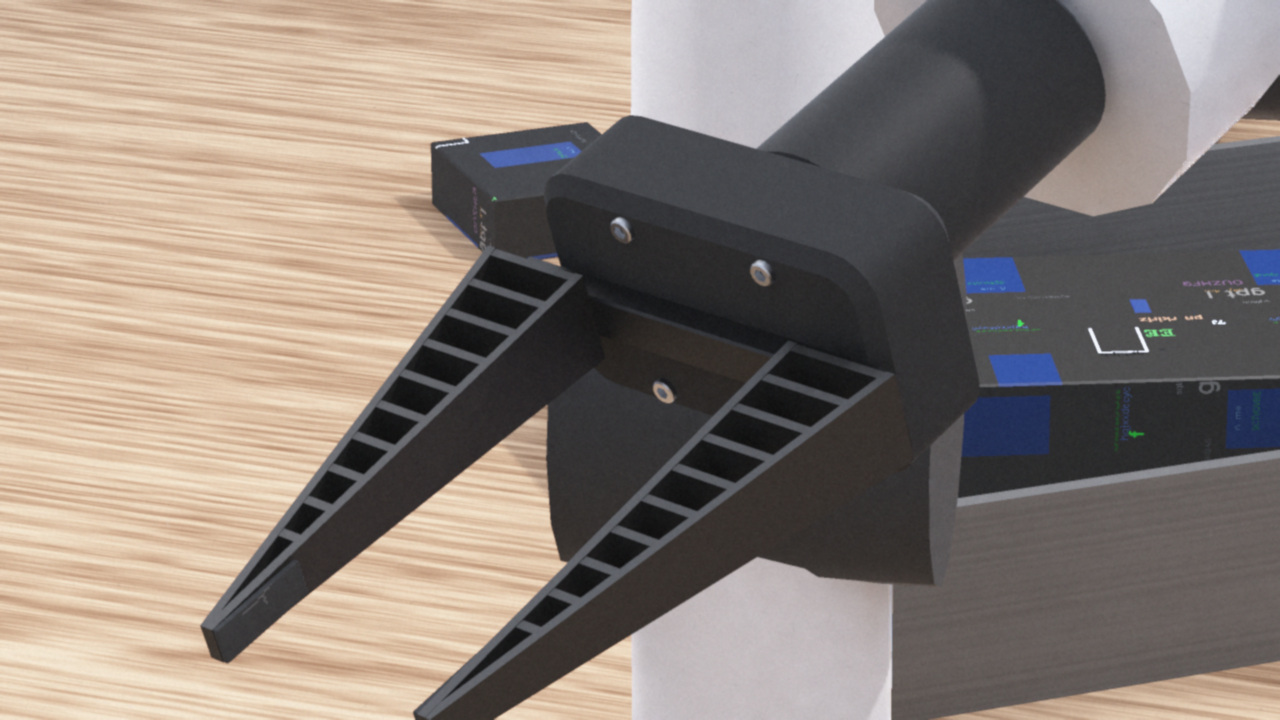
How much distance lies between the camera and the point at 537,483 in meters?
1.687

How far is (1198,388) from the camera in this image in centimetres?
161.1

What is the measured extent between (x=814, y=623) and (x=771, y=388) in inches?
19.96

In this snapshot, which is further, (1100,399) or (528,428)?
(528,428)

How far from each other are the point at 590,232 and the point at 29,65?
1.351 meters

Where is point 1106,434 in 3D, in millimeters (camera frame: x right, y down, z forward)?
(166, 26, 1615)

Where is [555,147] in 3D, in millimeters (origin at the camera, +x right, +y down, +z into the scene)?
(-36, -91, 1955)

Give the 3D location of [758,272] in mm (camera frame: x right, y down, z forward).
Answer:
(21, -16, 822)

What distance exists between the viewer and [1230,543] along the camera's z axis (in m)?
1.515

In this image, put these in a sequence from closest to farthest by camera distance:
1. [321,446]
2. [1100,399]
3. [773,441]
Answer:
1. [773,441]
2. [1100,399]
3. [321,446]

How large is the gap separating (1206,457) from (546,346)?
80.6 cm

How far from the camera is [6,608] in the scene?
158.7 cm

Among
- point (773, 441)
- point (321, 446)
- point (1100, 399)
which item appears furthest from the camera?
point (321, 446)

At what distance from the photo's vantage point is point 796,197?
0.827m

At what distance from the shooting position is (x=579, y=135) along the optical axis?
1970 mm

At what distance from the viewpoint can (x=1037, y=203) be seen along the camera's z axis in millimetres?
1786

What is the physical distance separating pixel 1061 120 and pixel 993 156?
0.068 ft

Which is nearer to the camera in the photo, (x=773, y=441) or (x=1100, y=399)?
(x=773, y=441)

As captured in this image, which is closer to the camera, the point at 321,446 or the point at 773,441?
the point at 773,441

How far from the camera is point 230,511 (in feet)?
5.461

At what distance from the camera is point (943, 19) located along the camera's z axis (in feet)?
2.864

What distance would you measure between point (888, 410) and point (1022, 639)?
2.311ft

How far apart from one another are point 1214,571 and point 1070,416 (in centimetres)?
11.5
